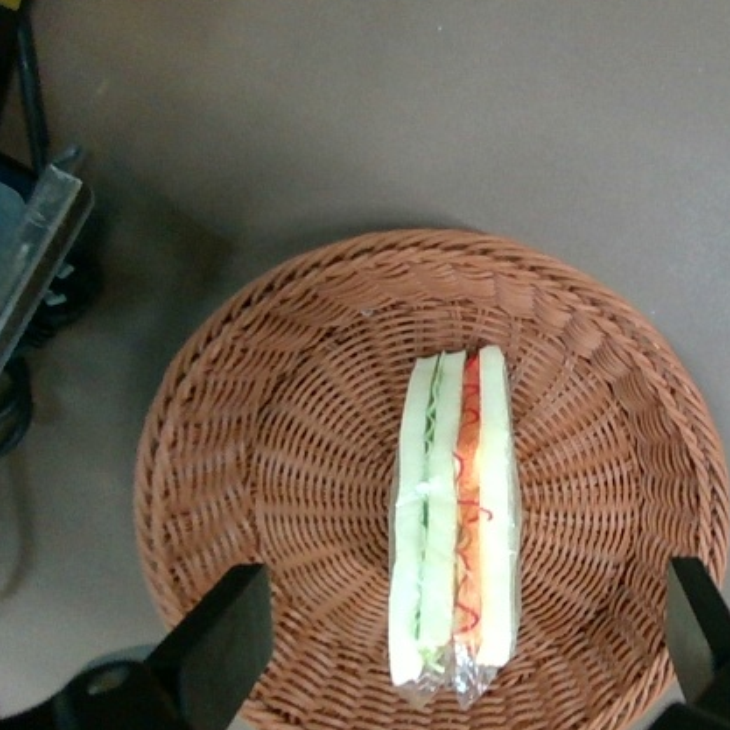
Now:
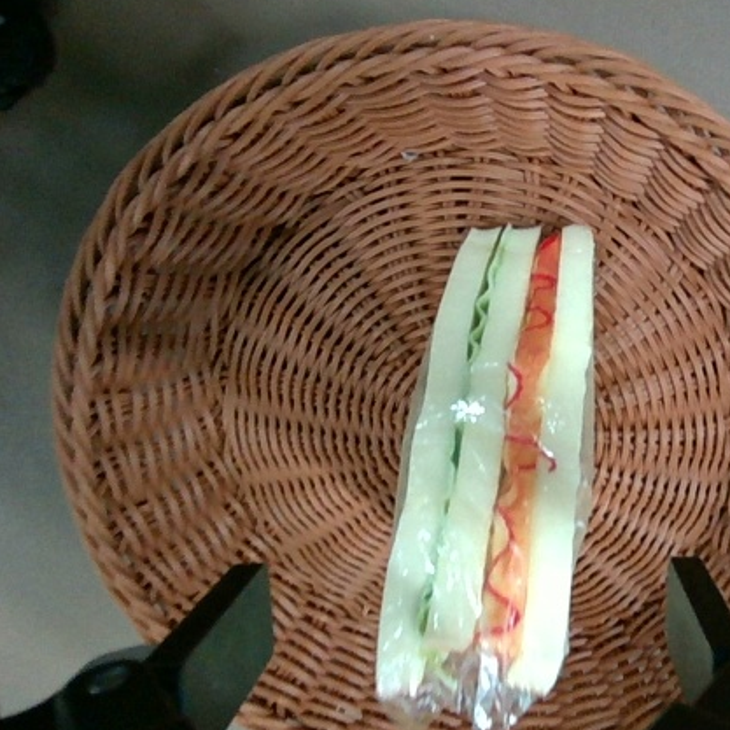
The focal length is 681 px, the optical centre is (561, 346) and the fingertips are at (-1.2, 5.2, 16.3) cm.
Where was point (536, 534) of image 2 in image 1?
[483, 563]
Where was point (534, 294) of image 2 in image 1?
[466, 400]
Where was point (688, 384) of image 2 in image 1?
[593, 442]
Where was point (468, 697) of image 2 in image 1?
[451, 675]
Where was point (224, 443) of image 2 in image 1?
[260, 541]
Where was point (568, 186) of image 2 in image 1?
[481, 316]
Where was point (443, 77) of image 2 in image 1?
[381, 268]
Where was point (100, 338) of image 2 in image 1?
[166, 479]
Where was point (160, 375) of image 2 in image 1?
[208, 497]
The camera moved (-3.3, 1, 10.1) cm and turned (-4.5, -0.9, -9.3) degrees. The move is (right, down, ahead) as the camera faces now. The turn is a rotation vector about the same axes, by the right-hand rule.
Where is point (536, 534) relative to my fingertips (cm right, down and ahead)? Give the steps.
Match in image 1: (483, 563)
Lens distortion: small
Without the rotation = (483, 563) rotated by (4.5, 0.9, 9.3) degrees = (466, 491)
Shift in x = 466 − 536 = -70 px
Pixels from centre = 466 − 561 = -95 px
Depth = (focal length × move right − pixels from centre × move ahead) ÷ shift = (681 × (-3.3) − (-95) × 10.1) ÷ (-70) = (-2247.3 − (-959.5)) ÷ (-70) = -1287.8 ÷ (-70) = 18.4 cm
Right of the camera = (x − centre x) × depth ÷ focal length = (536 − 561) × 18.4 ÷ 681 = -0.7 cm
Down from the camera = (y − centre y) × depth ÷ focal length = (534 − 346) × 18.4 ÷ 681 = 5.1 cm
From the fingertips = (right, down, depth) − fingertips = (-0.7, 5.1, 18.4) − (-1.2, 5.2, 16.3) = (0.5, -0.1, 2.1) cm
Would the fingertips close on that exact spot? no
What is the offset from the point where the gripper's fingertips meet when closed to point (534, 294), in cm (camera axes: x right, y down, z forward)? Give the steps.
Match in image 1: (466, 400)
Lens distortion: small
Without the rotation = (466, 400) rotated by (4.5, 0.9, 9.3) degrees = (474, 331)
Shift in x = 474 − 534 = -60 px
Pixels from centre = 474 − 561 = -87 px
Depth = (focal length × move right − pixels from centre × move ahead) ÷ shift = (681 × (-3.3) − (-87) × 10.1) ÷ (-60) = (-2247.3 − (-878.7)) ÷ (-60) = -1368.6 ÷ (-60) = 22.8 cm
Right of the camera = (x − centre x) × depth ÷ focal length = (534 − 561) × 22.8 ÷ 681 = -0.9 cm
Down from the camera = (y − centre y) × depth ÷ focal length = (294 − 346) × 22.8 ÷ 681 = -1.7 cm
From the fingertips = (right, down, depth) − fingertips = (-0.9, -1.7, 22.8) − (-1.2, 5.2, 16.3) = (0.3, -6.9, 6.5) cm
Would the fingertips close on that exact spot? no
